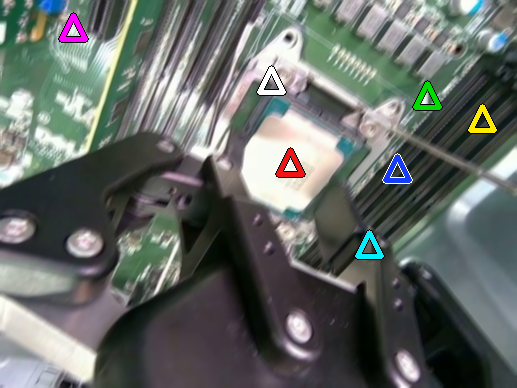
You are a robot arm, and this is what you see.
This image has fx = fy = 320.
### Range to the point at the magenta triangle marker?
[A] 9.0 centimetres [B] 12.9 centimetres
B

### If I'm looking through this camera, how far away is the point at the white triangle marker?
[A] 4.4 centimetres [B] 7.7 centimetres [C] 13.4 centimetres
C

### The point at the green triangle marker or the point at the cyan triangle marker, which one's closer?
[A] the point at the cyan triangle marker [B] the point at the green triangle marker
A

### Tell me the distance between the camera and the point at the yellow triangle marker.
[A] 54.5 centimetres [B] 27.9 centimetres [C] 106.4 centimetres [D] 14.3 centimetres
D

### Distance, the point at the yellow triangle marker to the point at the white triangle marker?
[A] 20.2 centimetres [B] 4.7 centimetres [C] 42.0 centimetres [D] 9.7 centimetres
D

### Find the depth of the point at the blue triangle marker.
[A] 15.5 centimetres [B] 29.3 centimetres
A

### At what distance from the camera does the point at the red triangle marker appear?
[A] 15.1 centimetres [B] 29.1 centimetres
A

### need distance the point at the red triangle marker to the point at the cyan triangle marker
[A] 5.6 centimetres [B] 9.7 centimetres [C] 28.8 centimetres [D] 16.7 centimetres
A

